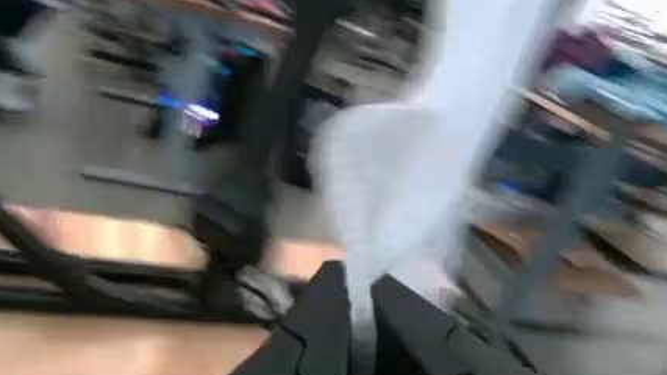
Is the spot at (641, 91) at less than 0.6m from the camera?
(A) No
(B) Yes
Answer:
(A)
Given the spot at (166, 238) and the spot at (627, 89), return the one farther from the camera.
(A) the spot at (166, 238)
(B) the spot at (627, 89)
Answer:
(B)
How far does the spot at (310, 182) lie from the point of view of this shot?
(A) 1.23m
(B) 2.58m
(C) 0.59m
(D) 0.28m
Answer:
(B)
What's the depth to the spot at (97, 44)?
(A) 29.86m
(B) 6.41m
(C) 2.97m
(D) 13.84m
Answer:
(C)
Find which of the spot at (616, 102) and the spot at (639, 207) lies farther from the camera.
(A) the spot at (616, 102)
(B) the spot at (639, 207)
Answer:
(B)
